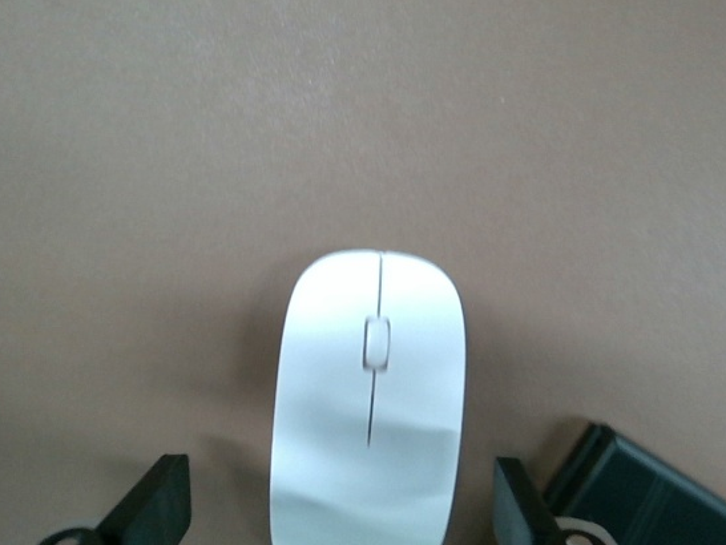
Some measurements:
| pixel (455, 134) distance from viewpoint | 172 millimeters |
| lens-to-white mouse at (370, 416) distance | 152 millimeters |
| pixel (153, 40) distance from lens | 163 millimeters |
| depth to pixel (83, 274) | 170 millimeters |
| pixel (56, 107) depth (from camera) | 164 millimeters |
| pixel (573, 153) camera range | 175 millimeters |
